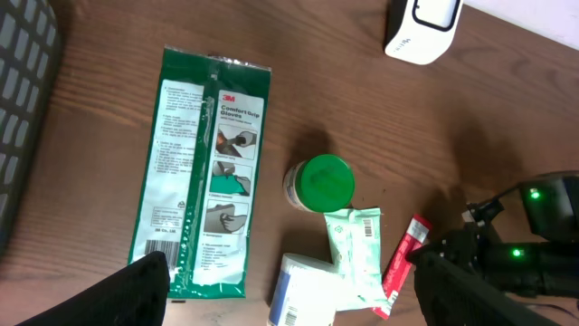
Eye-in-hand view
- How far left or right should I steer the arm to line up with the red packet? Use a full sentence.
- Taken left-right from the claw, the red packet is located 0.19 m to the right.
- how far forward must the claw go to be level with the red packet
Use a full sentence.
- The fingertips would draw even with the red packet after a forward move of 0.28 m.
